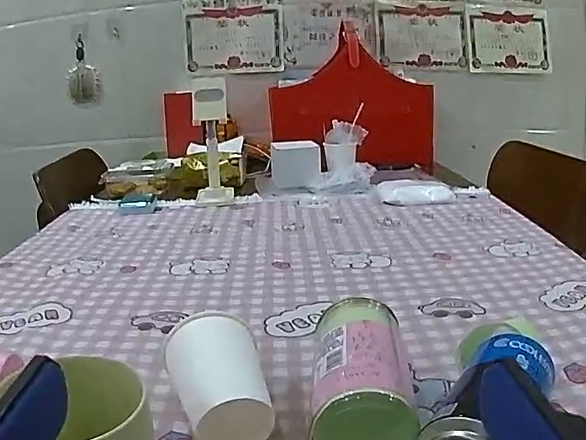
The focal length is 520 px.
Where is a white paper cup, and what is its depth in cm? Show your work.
Pixel: (211, 356)
Edge pixels: (180, 400), (261, 366)
Size in pixels = sqrt((261 - 180)^2 + (400 - 366)^2) = 88 px
Physical size ≈ 5.8 cm
Depth = focal length * physical size / size in pixels = 520 * 5.8 / 88 = 34.3 cm
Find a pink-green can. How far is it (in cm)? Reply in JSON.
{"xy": [365, 421], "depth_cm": 27.9}
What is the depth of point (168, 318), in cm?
52.0
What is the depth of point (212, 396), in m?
0.305
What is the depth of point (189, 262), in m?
0.679
